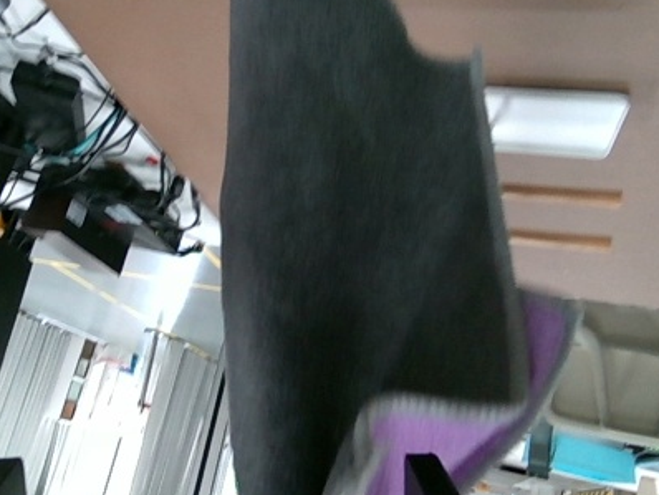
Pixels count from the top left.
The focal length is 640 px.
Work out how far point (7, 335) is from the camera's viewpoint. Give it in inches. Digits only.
42.5
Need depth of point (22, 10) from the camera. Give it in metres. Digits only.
0.659
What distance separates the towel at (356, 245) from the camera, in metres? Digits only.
0.189
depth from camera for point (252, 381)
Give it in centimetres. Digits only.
17.9
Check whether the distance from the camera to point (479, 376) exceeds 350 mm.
No
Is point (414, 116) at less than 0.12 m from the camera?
No
